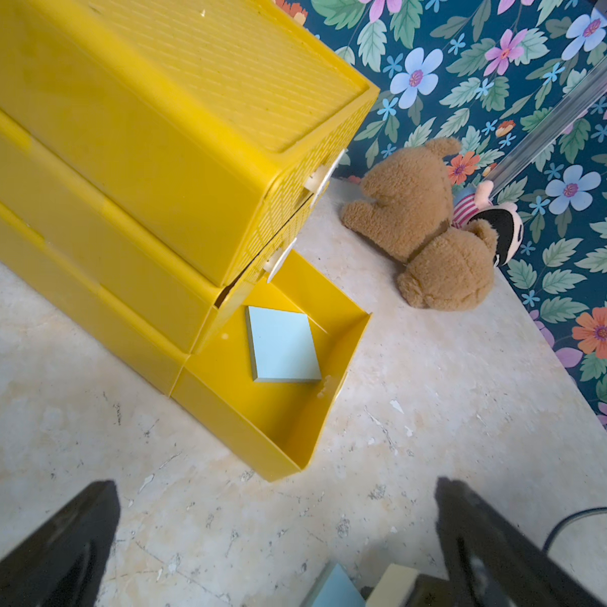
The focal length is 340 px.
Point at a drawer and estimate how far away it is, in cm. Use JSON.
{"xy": [205, 121], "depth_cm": 13.9}
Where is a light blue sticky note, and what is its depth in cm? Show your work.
Position in the image: (279, 332)
Edges: (280, 311), (287, 381)
Span in the image = √((287 - 280)² + (381 - 311)²) = 70 px
Physical span ≈ 7.6 cm
Distance = focal length · physical span / span in the image = 340 · 7.6 / 70 = 36.9 cm
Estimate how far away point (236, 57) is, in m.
0.184
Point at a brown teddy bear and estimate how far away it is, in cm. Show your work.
Position in the image: (448, 256)
Edges: (390, 156), (454, 310)
Span in the image = √((454 - 390)² + (310 - 156)²) = 167 px
Physical span ≈ 22.6 cm
Distance = focal length · physical span / span in the image = 340 · 22.6 / 167 = 46.0 cm
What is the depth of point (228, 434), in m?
0.279
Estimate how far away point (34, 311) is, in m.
0.286
